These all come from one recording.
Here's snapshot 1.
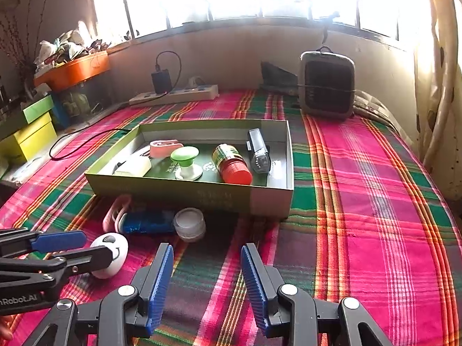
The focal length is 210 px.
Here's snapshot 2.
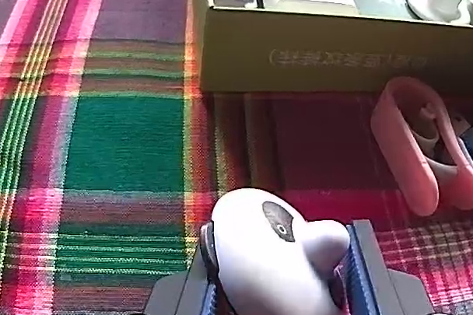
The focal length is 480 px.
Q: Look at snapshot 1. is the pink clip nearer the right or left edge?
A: left
